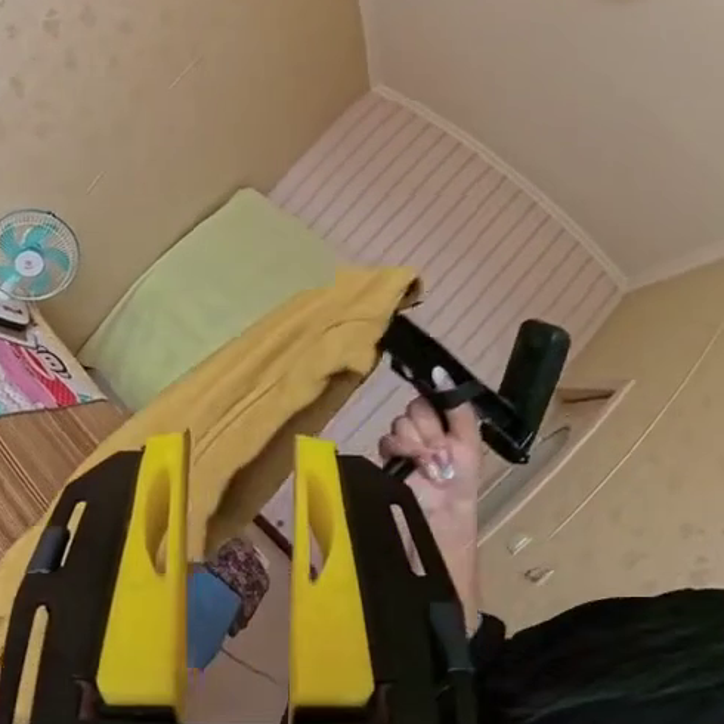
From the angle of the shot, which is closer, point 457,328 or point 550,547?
point 550,547

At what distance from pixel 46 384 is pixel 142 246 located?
1128mm

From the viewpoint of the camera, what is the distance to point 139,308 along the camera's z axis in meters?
2.122

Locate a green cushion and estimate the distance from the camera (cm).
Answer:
(212, 293), 220.9 cm

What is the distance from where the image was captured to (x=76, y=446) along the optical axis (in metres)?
0.991

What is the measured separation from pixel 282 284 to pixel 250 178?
2.404 ft

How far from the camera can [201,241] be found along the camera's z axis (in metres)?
2.235

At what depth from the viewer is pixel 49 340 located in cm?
131.0

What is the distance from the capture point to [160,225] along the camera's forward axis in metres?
2.007

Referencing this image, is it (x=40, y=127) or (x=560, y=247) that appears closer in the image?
(x=40, y=127)

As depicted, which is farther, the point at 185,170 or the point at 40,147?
the point at 185,170

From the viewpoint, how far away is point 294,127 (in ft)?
7.849

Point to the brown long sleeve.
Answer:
(271,389)

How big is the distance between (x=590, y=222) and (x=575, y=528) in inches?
82.25

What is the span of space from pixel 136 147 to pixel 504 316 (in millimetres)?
2248

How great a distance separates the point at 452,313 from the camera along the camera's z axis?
8.728 ft

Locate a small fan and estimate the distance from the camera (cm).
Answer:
[30, 262], 112.6 cm

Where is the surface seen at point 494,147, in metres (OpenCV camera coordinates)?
(0.927, -1.419, 2.610)

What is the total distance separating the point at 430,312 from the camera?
8.671ft

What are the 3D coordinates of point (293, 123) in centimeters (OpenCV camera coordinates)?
(-33.1, -146.6, 235.1)
